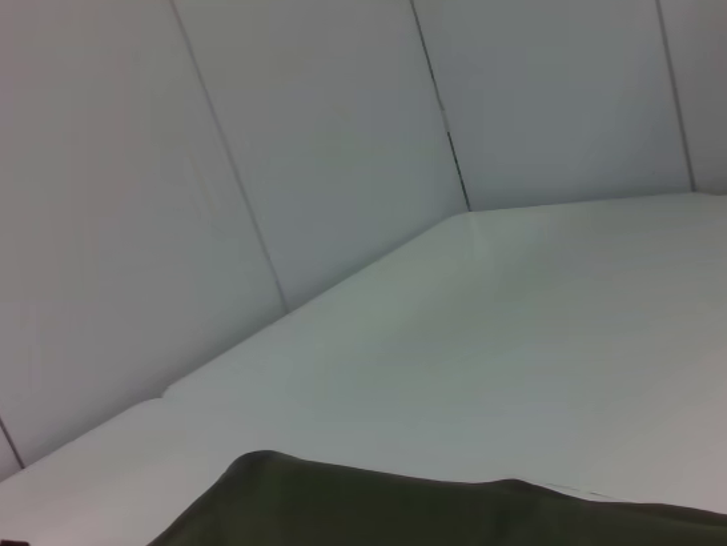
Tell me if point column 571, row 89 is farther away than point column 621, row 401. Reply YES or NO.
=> YES
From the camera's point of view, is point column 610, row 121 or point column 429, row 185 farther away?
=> Point column 429, row 185
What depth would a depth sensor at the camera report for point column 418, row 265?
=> 110.0 centimeters
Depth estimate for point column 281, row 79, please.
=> 106.7 centimeters
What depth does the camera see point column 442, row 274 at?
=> 102.8 centimeters
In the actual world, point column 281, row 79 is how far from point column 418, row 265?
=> 30.8 centimeters
